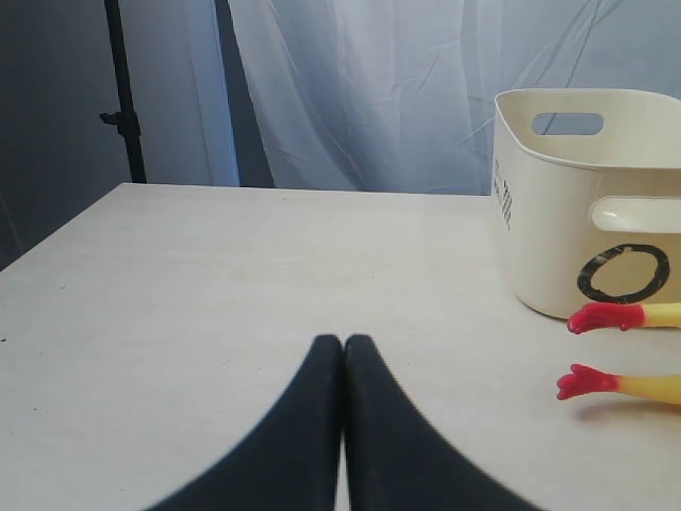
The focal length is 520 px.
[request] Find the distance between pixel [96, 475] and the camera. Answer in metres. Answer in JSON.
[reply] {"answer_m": 0.326}
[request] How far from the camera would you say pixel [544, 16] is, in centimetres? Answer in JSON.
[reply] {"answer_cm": 70.7}
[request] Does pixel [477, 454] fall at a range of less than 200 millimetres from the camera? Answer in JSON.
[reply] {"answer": false}
